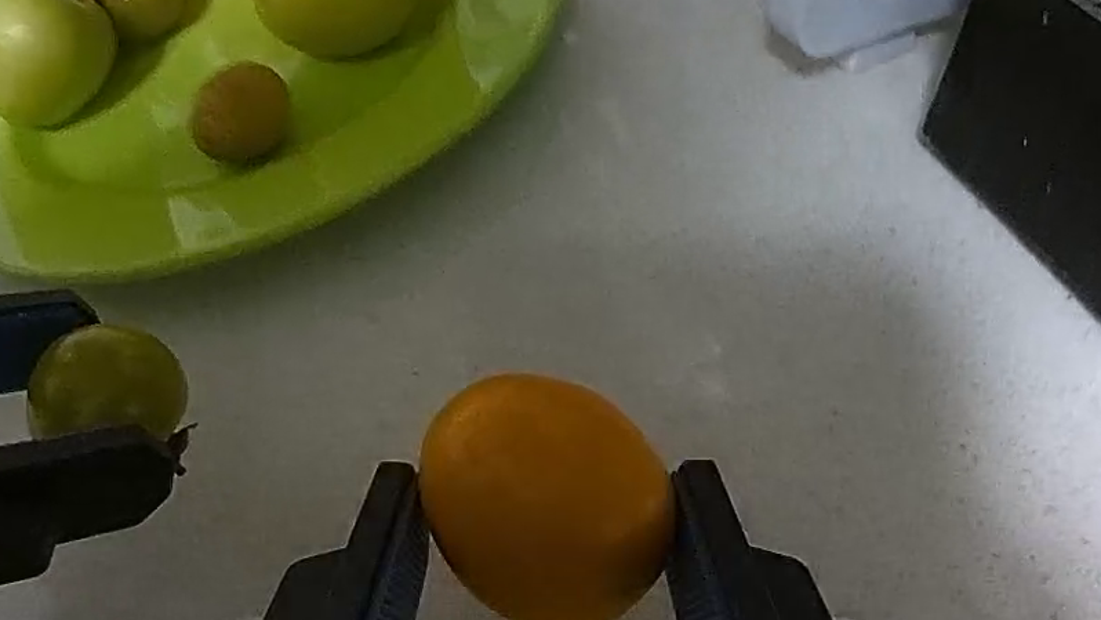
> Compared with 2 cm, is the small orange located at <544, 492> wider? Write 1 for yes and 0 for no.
1
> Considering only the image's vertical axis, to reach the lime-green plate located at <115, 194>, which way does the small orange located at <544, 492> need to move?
up
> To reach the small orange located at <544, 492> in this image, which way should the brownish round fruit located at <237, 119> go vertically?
down
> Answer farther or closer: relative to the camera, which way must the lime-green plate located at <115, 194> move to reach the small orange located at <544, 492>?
closer
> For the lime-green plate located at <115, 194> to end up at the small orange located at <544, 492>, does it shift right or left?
right
